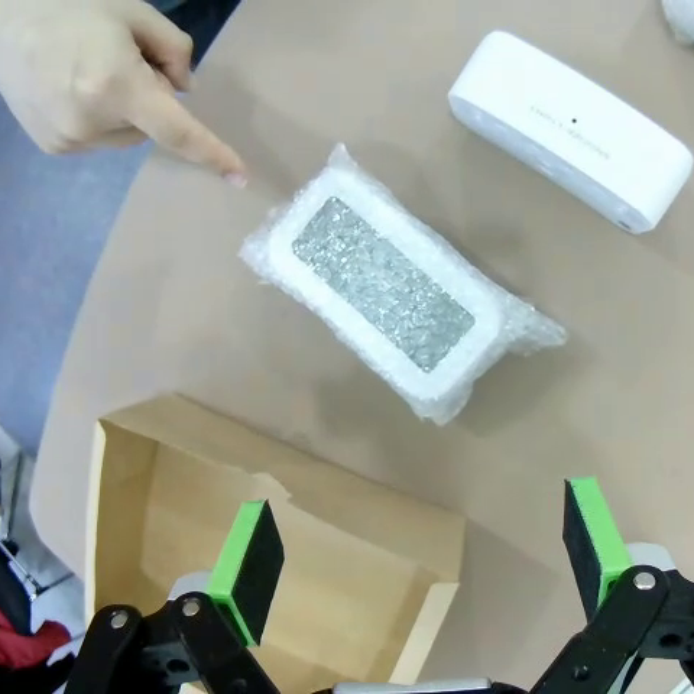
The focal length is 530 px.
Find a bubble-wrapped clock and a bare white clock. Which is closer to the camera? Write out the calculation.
Bubble-wrapped clock: pixel (391, 294), depth ≈ 28.5 cm
Bare white clock: pixel (571, 129), depth ≈ 24.5 cm
Depths: 24.5 < 28.5
Closer to the camera: bare white clock
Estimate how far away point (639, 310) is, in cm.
31.8
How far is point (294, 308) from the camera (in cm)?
35.3
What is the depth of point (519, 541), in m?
0.35
